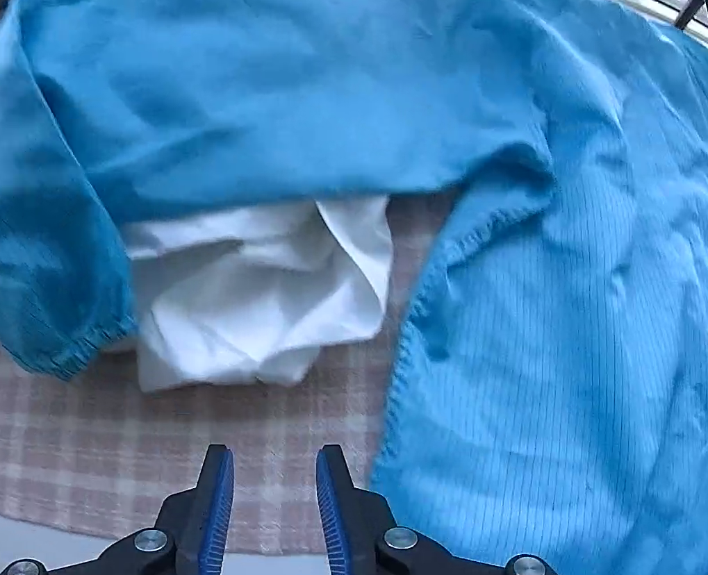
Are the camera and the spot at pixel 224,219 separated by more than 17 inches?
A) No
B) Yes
A
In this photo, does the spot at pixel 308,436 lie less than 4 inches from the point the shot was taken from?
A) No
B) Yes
A
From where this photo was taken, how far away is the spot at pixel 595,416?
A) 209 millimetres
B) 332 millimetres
A
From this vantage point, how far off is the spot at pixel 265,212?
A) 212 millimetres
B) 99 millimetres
A
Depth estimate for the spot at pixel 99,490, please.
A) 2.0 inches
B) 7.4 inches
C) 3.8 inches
B
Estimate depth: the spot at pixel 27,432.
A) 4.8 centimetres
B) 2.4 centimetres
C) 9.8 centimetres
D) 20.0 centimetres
D
